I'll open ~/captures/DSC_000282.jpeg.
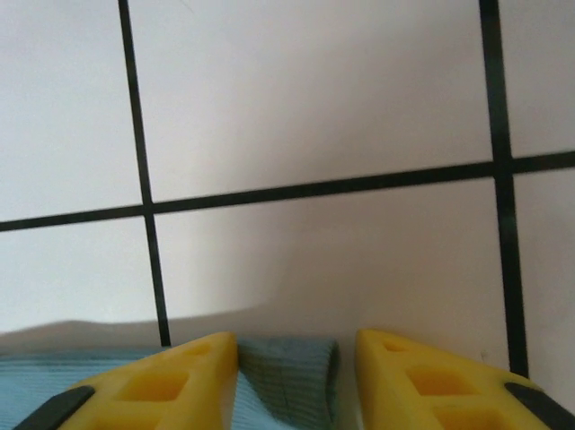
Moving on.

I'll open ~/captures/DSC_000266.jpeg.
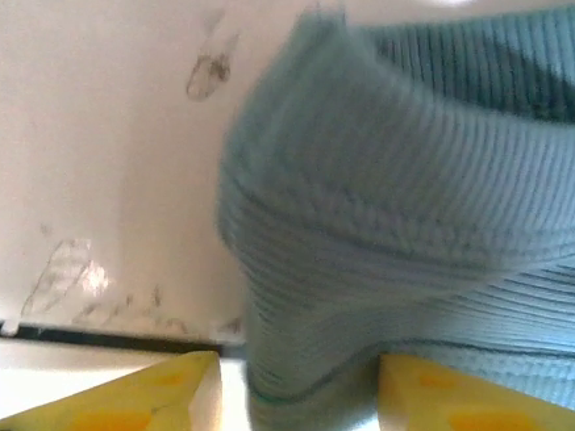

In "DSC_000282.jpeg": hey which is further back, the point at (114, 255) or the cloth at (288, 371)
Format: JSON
{"answer": "point at (114, 255)"}

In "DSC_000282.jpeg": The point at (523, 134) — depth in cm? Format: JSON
{"answer_cm": 8}

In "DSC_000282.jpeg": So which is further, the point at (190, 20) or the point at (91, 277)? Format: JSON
{"answer": "point at (91, 277)"}

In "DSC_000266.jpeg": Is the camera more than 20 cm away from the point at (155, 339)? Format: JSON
{"answer": false}

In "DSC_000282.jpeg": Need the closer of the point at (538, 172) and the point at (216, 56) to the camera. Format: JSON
{"answer": "point at (538, 172)"}

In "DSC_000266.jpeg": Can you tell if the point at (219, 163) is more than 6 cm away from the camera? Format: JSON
{"answer": true}

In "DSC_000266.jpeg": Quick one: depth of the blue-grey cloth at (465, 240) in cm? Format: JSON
{"answer_cm": 8}

